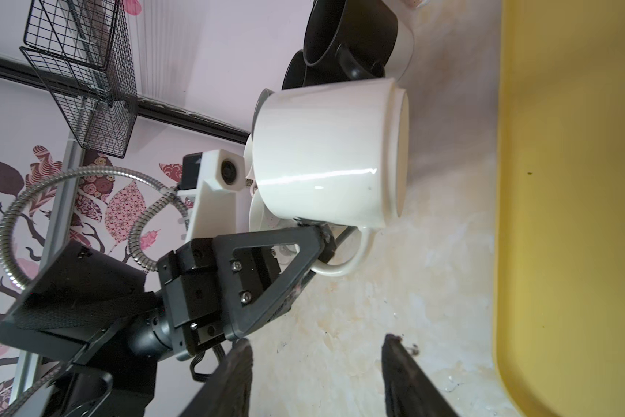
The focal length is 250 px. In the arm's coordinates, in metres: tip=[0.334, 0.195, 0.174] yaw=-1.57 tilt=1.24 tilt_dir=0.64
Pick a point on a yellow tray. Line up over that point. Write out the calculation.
Yellow tray: at (584, 316)
Where the gripper would land: (507, 333)
Error right in the image: about 0.040 m
Error up in the image: about 0.010 m
Image right, in the arm's axes = (cos(yaw), sin(yaw)) = (cos(-1.57), sin(-1.57)) = (0.001, -1.000)
Image up, in the arm's axes = (-sin(yaw), cos(yaw)) = (1.000, 0.001)
Move = error right * image right + error up * image up = 0.040 * (0.001, -1.000) + 0.010 * (1.000, 0.001) = (0.010, -0.040) m
Goal = tip + move = (0.334, 0.195) + (0.010, -0.040) = (0.344, 0.155) m
Length of the move = sqrt(0.010^2 + (-0.040)^2) = 0.041 m
Lined up already (within 0.02 m)? 0.041 >= 0.02, so no
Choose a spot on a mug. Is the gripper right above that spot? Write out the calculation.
Mug: at (358, 43)
Where the gripper would land: (507, 333)
Error right in the image: about -0.029 m
Error up in the image: about 0.244 m
Image right, in the arm's axes = (cos(yaw), sin(yaw)) = (cos(-1.57), sin(-1.57)) = (0.001, -1.000)
Image up, in the arm's axes = (-sin(yaw), cos(yaw)) = (1.000, 0.001)
Move = error right * image right + error up * image up = -0.029 * (0.001, -1.000) + 0.244 * (1.000, 0.001) = (0.244, 0.029) m
Goal = tip + move = (0.334, 0.195) + (0.244, 0.029) = (0.578, 0.224) m
Length of the move = sqrt(0.244^2 + 0.029^2) = 0.246 m
Lined up (within 0.02 m)? 0.246 >= 0.02, so no
